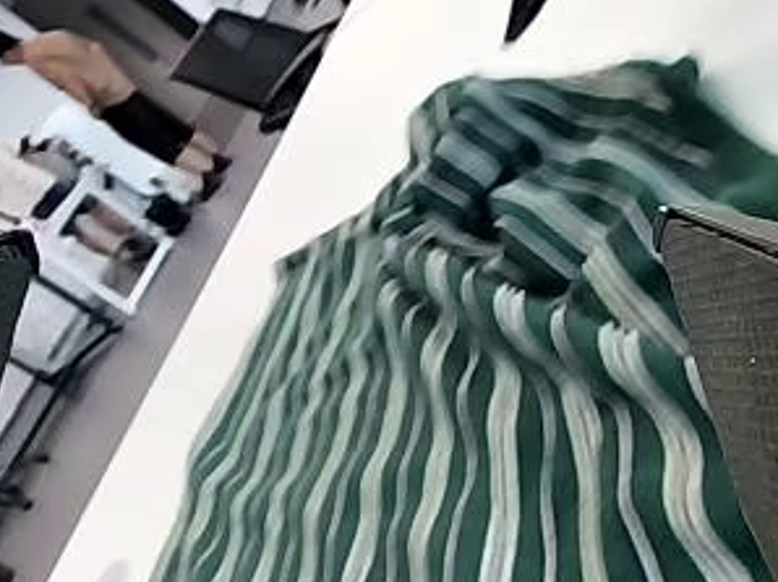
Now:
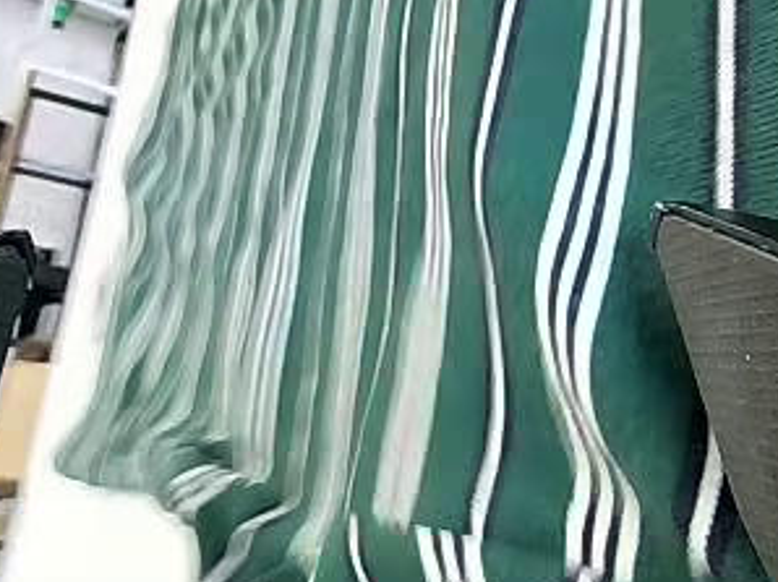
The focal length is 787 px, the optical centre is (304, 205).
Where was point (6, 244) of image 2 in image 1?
on the gripper
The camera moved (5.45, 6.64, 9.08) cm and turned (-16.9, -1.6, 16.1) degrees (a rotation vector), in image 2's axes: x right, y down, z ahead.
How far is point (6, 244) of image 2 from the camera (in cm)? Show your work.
Same point in image 1: it moves with the camera, so can't triangulate
Depth ≈ 9.7 cm
